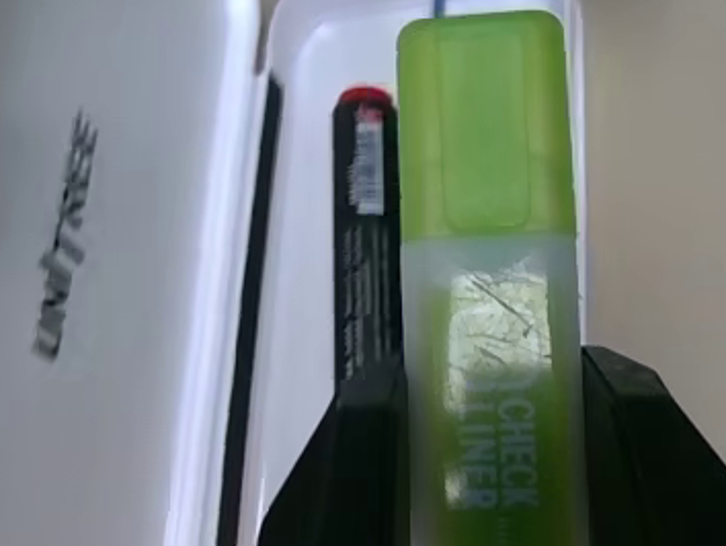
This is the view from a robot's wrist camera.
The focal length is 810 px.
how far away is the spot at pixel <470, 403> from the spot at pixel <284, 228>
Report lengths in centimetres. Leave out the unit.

12.6

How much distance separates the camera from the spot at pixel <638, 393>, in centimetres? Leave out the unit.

9.9

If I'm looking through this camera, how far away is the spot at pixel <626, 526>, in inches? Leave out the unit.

3.3

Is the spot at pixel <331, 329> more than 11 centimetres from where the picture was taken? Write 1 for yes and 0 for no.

1

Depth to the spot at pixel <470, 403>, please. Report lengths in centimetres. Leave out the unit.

10.7

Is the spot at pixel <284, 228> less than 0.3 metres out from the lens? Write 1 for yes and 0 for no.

1

